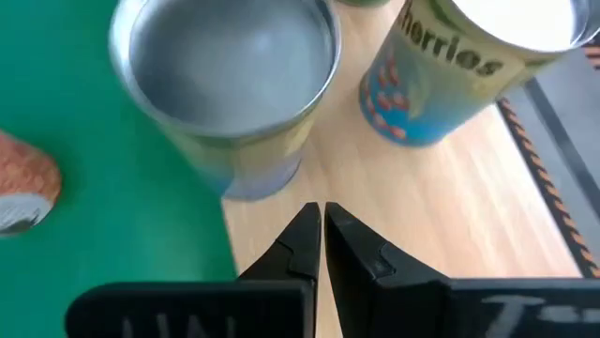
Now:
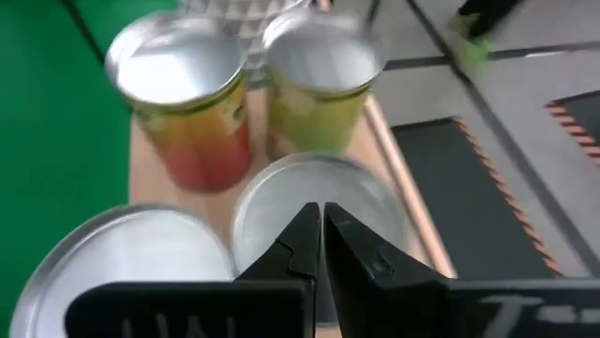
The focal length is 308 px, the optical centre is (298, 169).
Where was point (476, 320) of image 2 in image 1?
on the gripper
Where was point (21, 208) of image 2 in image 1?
[60, 53]
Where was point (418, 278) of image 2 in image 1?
on the gripper
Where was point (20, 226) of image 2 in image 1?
[65, 70]
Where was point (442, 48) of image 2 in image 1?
out of view
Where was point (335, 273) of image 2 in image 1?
on the gripper
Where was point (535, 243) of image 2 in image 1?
[525, 143]
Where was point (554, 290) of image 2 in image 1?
on the gripper
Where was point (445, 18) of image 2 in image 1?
out of view
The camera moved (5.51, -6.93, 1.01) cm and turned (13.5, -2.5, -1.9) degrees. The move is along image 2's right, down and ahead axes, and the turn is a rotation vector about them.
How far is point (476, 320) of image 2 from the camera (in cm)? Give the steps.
In image 1: it moves with the camera, so can't triangulate
Depth ≈ 3.7 cm
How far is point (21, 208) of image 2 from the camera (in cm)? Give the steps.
In image 1: (60, 53)
Lens distortion: small
Corrected for the turn = (60, 53) rotated by (-13.5, 2.5, 1.9) degrees = (96, 126)
Parallax in y = 126 − 208 = -82 px
Pixels from centre = 126 − 169 = -43 px
Depth = (focal length × move down − pixels from centre × move ahead) / parallax = (308 × (-6.93) − (-43) × 1.01) / (-82) = (-2134.44 − (-43.43)) / (-82) = -2091.01 / (-82) = 25.5 cm
